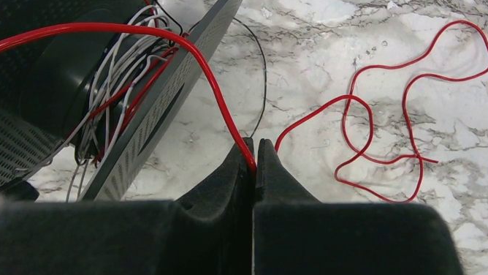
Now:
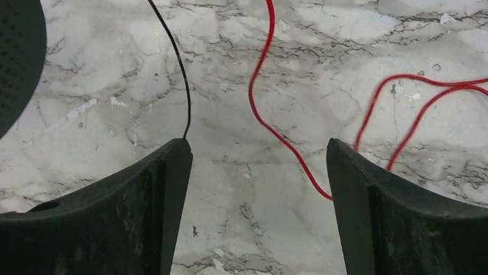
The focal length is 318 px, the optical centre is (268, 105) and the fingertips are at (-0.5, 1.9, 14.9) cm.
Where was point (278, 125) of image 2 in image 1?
[267, 97]
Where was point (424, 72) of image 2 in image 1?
[375, 48]
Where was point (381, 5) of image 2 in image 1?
out of view
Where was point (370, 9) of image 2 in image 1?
out of view
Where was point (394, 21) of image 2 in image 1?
[354, 7]
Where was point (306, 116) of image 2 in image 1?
[290, 88]
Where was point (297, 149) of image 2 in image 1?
[284, 115]
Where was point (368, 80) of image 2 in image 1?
[336, 56]
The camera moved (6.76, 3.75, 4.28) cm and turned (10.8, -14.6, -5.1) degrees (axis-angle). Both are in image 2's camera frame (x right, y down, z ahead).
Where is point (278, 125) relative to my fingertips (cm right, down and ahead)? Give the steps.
Same point in image 1: (267, 97)
Lens distortion: small
Without the rotation = (267, 97) rotated by (-10.8, 14.6, 5.1) degrees = (348, 162)
Parallax in x = 348 - 278 = 70 px
Pixels from centre = 348 - 268 = 80 px
Depth = (focal length * move right - pixels from centre * move ahead) / parallax = (318 * 6.76 - 80 * 4.28) / 70 = (2149.68 - 342.4) / 70 = 1807.28 / 70 = 25.8 cm
Right of the camera = (x - centre x) * depth / focal length = (278 - 268) * 25.8 / 318 = 0.8 cm
Down from the camera = (y - centre y) * depth / focal length = (125 - 105) * 25.8 / 318 = 1.6 cm
Offset = (right, down, depth) - fingertips = (0.8, 1.6, 25.8) - (-0.5, 1.9, 14.9) = (1.3, -0.3, 10.9) cm
Between the fingers? no
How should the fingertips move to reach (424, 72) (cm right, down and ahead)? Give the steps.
Same point in image 1: (375, 48)
Lens distortion: small
Without the rotation = (375, 48) rotated by (-10.8, 14.6, 5.1) degrees = (476, 120)
Parallax in x = 476 - 424 = 52 px
Pixels from centre = 476 - 268 = 208 px
Depth = (focal length * move right - pixels from centre * move ahead) / parallax = (318 * 6.76 - 208 * 4.28) / 52 = (2149.68 - 890.24) / 52 = 1259.44 / 52 = 24.2 cm
Right of the camera = (x - centre x) * depth / focal length = (424 - 268) * 24.2 / 318 = 11.9 cm
Down from the camera = (y - centre y) * depth / focal length = (72 - 105) * 24.2 / 318 = -2.5 cm
Offset = (right, down, depth) - fingertips = (11.9, -2.5, 24.2) - (-0.5, 1.9, 14.9) = (12.4, -4.4, 9.3) cm
Between the fingers? no
